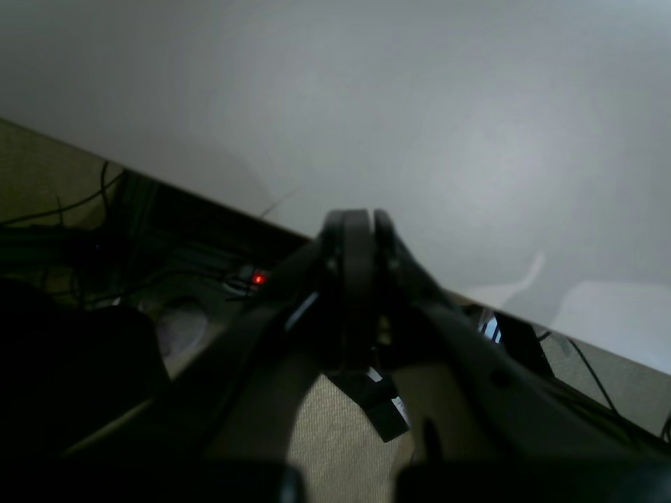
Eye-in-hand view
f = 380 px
Range to the spot at pixel (346, 414)? A rough figure will do. Answer: 906 mm
Between the spot at pixel (3, 158) and the spot at pixel (333, 31), what's the distance? A rough figure will do. Answer: 1080 mm
Is the camera closer to the spot at pixel (349, 226) than to the spot at pixel (162, 307)? Answer: yes
At what distance from the camera does the spot at pixel (534, 66) appear? A rough figure will do. Answer: 145 mm
Need to know if the spot at pixel (365, 205) is further from the camera than the spot at pixel (3, 158). Answer: no
How far away from the viewer does the spot at pixel (333, 31) sit? A rough figure will do. Answer: 145 mm
What distance is there between the spot at pixel (534, 66) and the spot at pixel (365, 205)? A rough figure will do. Answer: 86 mm
